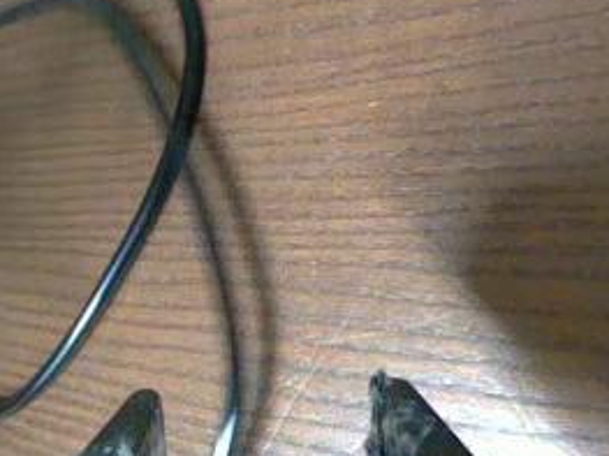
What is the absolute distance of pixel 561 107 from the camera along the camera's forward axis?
0.446ft

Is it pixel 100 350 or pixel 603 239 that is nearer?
pixel 603 239

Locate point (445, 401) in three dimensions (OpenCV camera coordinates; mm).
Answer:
(26, 32, 143)

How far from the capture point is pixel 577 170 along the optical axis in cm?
13.4

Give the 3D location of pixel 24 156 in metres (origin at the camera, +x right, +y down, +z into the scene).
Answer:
(-0.080, -0.021, 0.209)

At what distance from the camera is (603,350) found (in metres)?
0.130

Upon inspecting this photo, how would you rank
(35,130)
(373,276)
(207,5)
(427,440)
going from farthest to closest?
(35,130)
(207,5)
(373,276)
(427,440)

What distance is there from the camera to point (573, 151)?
0.135 metres

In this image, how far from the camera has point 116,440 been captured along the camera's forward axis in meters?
0.079

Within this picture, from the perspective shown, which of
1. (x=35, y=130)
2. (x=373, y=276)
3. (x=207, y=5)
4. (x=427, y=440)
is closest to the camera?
(x=427, y=440)

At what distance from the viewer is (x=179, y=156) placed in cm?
17.9

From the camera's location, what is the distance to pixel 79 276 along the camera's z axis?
0.193 meters

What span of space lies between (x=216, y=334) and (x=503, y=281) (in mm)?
65

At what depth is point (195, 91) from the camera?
0.178 m

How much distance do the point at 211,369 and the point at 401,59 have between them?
0.079 m

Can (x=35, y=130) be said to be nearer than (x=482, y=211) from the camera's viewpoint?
No

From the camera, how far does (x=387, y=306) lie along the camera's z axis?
15.0 cm

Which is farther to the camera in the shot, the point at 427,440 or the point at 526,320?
the point at 526,320

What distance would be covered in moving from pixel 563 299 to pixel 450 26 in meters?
0.056

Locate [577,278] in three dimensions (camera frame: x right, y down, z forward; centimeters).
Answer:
(4.7, 0.9, 13.3)

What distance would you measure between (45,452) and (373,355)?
0.323ft

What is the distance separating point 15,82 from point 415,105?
12.6 cm

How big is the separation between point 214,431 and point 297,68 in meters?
0.083
